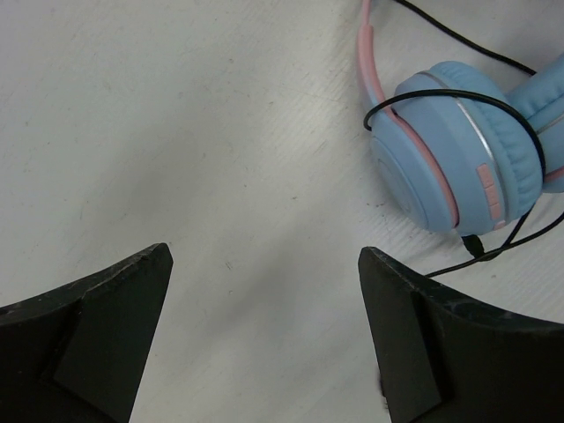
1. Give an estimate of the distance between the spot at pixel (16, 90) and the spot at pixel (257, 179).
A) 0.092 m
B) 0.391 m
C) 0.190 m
C
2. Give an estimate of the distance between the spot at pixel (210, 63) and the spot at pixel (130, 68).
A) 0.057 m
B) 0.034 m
A
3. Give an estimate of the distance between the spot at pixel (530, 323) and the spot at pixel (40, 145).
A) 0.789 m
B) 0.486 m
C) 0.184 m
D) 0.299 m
D
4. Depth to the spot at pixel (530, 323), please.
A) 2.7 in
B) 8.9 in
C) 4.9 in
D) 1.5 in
A
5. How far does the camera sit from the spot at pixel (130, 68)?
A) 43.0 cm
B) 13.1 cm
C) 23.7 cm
C
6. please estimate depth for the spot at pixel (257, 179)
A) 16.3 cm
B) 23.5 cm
B
